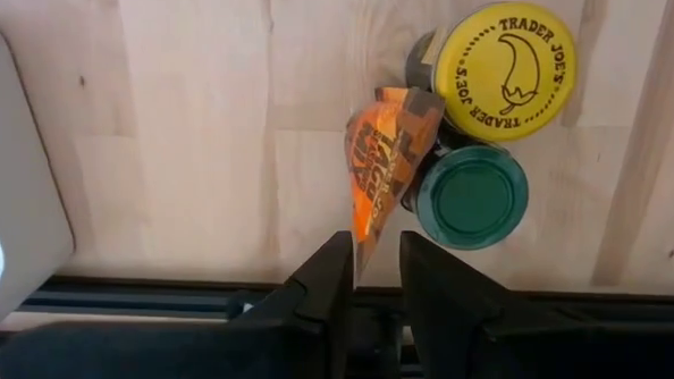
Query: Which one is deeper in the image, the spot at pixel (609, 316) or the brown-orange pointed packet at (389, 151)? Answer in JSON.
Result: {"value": "spot at pixel (609, 316)"}
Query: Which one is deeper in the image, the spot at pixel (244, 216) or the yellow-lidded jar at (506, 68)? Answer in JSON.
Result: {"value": "spot at pixel (244, 216)"}
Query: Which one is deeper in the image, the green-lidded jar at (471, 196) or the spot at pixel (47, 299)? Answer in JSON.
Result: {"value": "spot at pixel (47, 299)"}
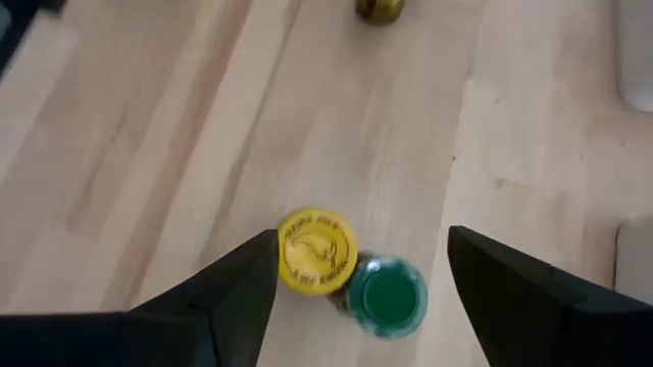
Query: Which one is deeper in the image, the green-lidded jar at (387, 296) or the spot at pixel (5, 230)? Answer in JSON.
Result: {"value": "spot at pixel (5, 230)"}
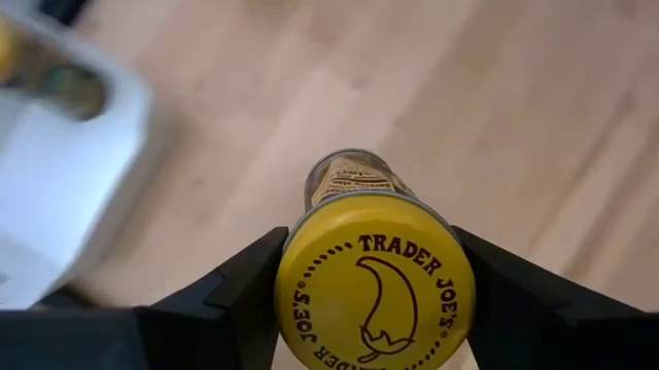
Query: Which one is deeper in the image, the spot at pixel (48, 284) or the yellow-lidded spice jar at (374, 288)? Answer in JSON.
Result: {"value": "spot at pixel (48, 284)"}
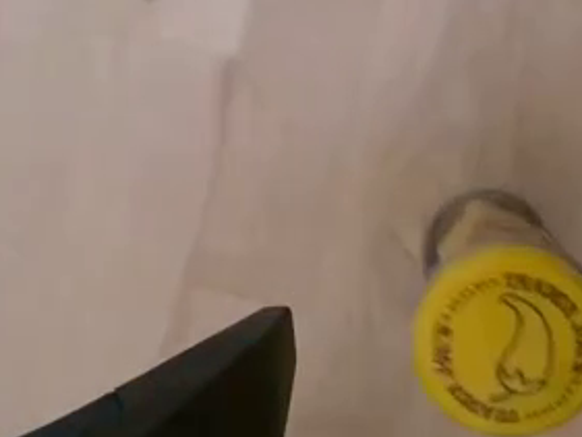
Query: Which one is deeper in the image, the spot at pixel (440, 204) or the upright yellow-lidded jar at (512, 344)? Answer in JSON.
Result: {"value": "spot at pixel (440, 204)"}
